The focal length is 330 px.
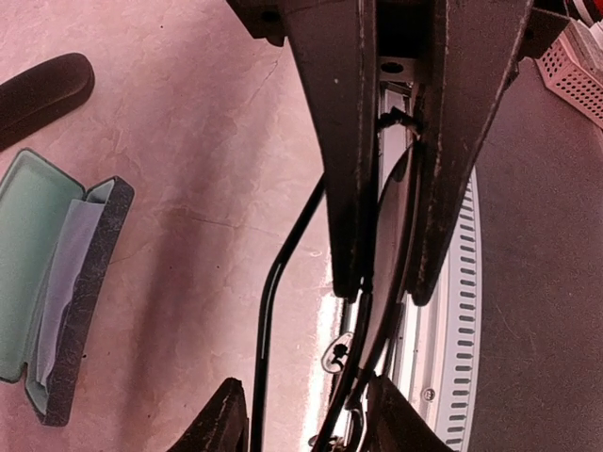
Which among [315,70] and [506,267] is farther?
[506,267]

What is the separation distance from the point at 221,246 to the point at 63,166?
160mm

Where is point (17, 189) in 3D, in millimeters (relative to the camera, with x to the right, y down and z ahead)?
(-204, -26, 176)

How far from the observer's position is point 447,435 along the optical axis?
0.721 feet

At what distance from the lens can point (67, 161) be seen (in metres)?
0.233

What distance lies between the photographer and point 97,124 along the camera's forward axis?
250 mm

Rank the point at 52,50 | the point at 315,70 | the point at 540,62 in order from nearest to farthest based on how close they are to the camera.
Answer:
1. the point at 315,70
2. the point at 52,50
3. the point at 540,62

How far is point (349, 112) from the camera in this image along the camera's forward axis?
6.2 cm

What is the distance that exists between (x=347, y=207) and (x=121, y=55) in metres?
0.342

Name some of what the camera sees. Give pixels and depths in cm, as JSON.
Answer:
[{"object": "thin black-framed sunglasses", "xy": [268, 311], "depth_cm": 23.0}, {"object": "blue-grey case", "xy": [38, 245], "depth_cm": 18.9}, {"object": "pale cloth", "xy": [66, 273], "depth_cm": 17.6}]

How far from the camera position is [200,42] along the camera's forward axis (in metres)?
0.308

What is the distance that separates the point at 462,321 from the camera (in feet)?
0.846

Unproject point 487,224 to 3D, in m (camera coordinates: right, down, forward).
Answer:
(0.186, -0.002, 0.300)

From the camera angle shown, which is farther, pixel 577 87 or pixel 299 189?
pixel 577 87

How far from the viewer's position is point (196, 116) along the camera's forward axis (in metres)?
0.274

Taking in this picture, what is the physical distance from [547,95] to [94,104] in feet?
2.176

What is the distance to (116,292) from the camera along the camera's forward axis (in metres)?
0.210

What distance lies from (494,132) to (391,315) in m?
0.382
